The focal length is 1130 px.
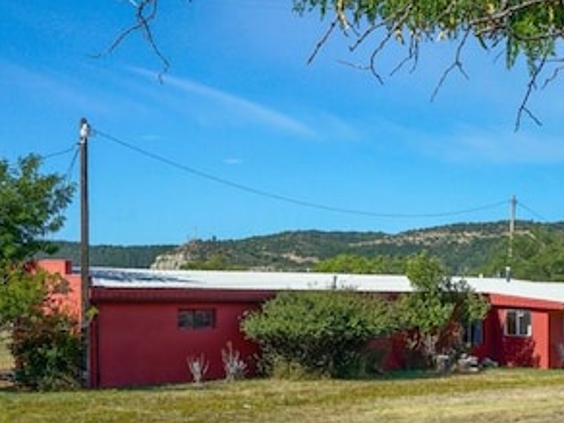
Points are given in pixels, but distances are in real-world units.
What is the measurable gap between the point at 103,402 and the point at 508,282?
23703 mm

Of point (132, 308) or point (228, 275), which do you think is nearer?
point (132, 308)

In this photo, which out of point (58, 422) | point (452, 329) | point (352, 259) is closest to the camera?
point (58, 422)

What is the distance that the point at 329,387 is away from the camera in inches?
1101

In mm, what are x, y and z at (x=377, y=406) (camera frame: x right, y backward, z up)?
(1925, -22710, -3918)

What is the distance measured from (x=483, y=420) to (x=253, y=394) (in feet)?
25.3

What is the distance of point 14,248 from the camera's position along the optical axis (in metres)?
29.9

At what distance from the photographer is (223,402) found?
23807 millimetres

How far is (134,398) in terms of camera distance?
81.4 ft

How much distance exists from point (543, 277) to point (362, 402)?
51.8m

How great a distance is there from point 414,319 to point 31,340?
1145 centimetres

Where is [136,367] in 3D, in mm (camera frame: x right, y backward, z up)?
(-3733, -29636, -4025)

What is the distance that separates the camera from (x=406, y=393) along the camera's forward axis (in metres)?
26.1

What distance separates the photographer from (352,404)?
2330 cm

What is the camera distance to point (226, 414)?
2151 cm

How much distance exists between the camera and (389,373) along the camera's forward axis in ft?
108

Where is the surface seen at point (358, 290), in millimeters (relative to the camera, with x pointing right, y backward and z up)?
(2254, -33289, -2335)

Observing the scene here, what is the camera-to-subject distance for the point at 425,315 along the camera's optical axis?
33858 millimetres

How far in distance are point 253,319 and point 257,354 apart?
5.12 ft

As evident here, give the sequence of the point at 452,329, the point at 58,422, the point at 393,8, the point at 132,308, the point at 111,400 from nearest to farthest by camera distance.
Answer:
1. the point at 393,8
2. the point at 58,422
3. the point at 111,400
4. the point at 132,308
5. the point at 452,329

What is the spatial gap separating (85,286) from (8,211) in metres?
3.75

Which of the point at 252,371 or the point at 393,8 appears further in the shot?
the point at 252,371

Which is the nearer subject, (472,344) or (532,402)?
(532,402)
